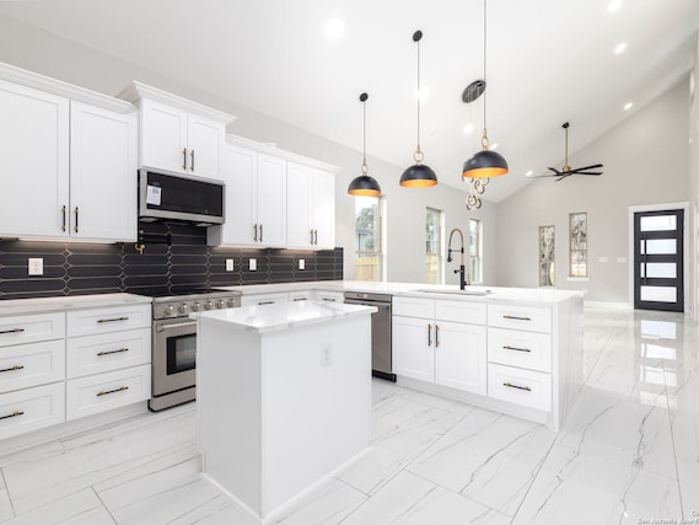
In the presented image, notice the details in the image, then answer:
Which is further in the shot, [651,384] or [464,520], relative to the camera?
[651,384]

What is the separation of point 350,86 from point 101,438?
4100mm

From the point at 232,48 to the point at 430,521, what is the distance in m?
3.87

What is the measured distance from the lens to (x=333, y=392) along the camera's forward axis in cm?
194

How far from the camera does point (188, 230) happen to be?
3.59 metres

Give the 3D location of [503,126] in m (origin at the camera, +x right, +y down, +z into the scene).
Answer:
(2.65, -2.35, 6.33)

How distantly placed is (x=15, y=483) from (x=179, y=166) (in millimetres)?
2326

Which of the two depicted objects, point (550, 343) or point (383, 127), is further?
point (383, 127)

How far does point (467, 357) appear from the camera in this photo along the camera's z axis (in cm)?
291

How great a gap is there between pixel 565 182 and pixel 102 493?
1039cm

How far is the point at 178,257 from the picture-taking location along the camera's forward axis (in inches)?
138

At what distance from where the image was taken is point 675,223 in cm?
797

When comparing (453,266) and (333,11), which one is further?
(453,266)

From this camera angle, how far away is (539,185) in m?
9.52

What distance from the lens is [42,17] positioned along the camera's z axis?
2.68 meters

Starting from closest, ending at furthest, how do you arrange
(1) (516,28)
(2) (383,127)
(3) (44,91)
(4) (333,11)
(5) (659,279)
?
(3) (44,91), (4) (333,11), (1) (516,28), (2) (383,127), (5) (659,279)

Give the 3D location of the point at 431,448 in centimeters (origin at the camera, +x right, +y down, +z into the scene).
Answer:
(51, 115, 227)

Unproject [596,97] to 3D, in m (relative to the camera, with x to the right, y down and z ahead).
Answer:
(4.55, -3.03, 6.77)

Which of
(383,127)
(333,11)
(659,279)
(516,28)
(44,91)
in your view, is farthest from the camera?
(659,279)

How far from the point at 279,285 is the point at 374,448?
211 centimetres

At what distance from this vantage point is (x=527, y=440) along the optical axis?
2.38 m

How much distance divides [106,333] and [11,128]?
4.74 feet

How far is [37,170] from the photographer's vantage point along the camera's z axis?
2.45 m
